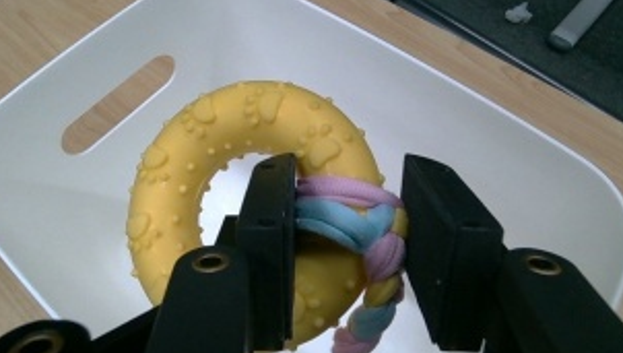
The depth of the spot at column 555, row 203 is 21.3 centimeters.
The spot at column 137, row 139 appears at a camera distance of 29.0 centimeters.
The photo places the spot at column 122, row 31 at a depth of 23.7 centimeters.
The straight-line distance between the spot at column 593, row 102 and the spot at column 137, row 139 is 128.8 centimeters.
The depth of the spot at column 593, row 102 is 121.3 centimeters.
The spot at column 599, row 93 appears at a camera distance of 122.4 centimeters.
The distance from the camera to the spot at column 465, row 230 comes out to 7.4 centimeters.
